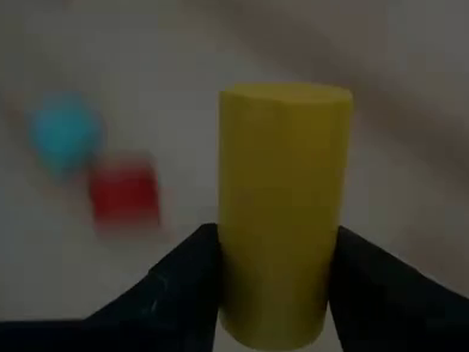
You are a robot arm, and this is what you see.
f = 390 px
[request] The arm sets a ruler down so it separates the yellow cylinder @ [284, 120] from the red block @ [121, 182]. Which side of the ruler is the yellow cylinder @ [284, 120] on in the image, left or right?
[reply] Right
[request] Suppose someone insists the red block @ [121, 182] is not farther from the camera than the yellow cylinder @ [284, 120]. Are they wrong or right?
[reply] Wrong
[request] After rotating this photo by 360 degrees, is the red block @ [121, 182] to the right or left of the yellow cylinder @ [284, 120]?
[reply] Left
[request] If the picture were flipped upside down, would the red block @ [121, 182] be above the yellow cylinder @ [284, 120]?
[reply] Yes
